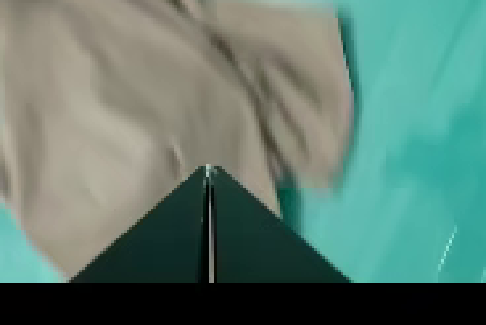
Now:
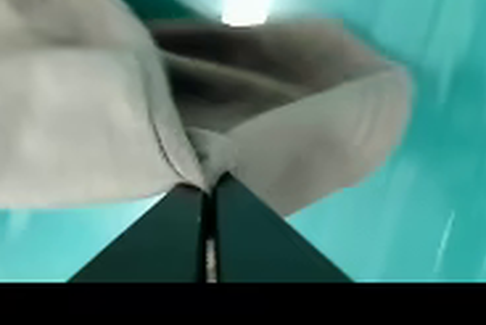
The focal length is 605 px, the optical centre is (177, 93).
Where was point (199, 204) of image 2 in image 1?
on the gripper
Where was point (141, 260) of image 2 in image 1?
on the gripper
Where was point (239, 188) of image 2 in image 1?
on the gripper
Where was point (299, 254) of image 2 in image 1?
on the gripper
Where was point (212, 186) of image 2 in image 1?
on the gripper
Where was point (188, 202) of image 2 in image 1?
on the gripper
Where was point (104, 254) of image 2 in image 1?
on the gripper
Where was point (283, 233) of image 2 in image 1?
on the gripper
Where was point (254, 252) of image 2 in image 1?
on the gripper
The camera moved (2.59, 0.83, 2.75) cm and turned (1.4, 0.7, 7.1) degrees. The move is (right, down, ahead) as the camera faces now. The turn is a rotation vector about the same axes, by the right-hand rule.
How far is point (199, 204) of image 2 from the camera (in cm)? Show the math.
Match in image 1: it moves with the camera, so can't triangulate
Estimated depth ≈ 14.1 cm
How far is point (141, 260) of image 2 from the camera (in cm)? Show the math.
Match in image 1: it moves with the camera, so can't triangulate
Estimated depth ≈ 11.1 cm
